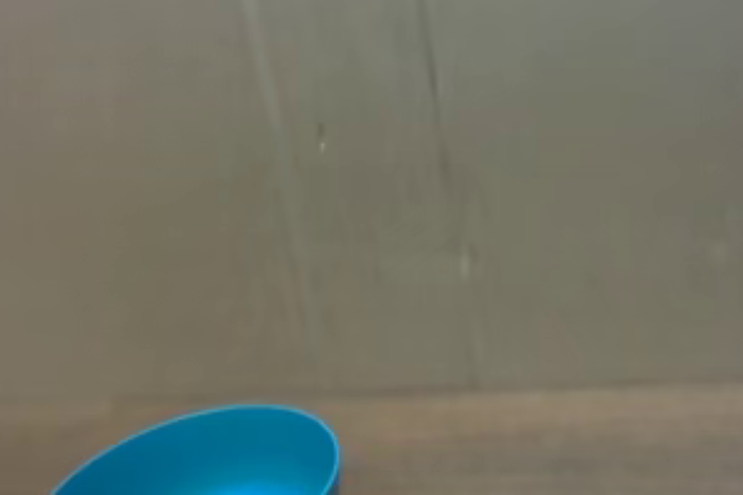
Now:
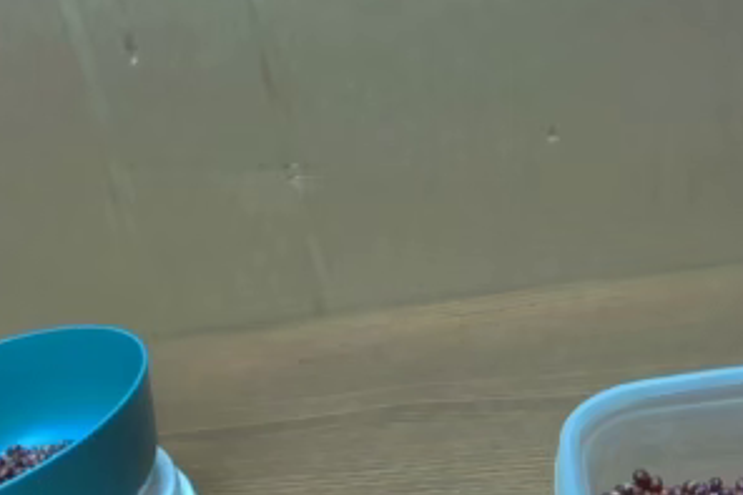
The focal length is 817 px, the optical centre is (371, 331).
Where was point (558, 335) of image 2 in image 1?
[713, 439]
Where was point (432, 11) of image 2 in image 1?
[610, 119]
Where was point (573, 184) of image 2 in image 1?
[737, 288]
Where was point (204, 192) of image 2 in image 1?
[376, 268]
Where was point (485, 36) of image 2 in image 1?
[660, 144]
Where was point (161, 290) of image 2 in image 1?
[328, 352]
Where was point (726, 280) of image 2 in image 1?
out of view
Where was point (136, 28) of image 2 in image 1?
[328, 120]
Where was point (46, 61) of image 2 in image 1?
[244, 144]
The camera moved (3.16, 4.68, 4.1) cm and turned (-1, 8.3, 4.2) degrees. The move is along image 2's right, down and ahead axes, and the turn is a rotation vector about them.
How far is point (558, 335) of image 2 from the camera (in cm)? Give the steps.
Same point in image 1: (713, 439)
Lens distortion: small
With the camera's turn undone = (713, 439) rotated by (1, -8.3, -4.2) degrees = (587, 400)
Disparity in y = 400 - 335 = 65 px
Pixels from centre = 400 - 331 = 69 px
Depth = (focal length * move down - pixels from centre * move ahead) / disparity = (817 * 4.68 - 69 * 4.1) / 65 = (3823.56 - 282.9) / 65 = 3540.66 / 65 = 54.5 cm
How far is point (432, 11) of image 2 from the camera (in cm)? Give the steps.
Same point in image 1: (610, 119)
Lens distortion: small
With the camera's turn undone = (610, 119) rotated by (1, -8.3, -4.2) degrees = (471, 98)
Disparity in y = 98 - 11 = 87 px
Pixels from centre = 98 - 331 = -233 px
Depth = (focal length * move down - pixels from centre * move ahead) / disparity = (817 * 4.68 - (-233) * 4.1) / 87 = (3823.56 - (-955.3)) / 87 = 4778.86 / 87 = 54.9 cm
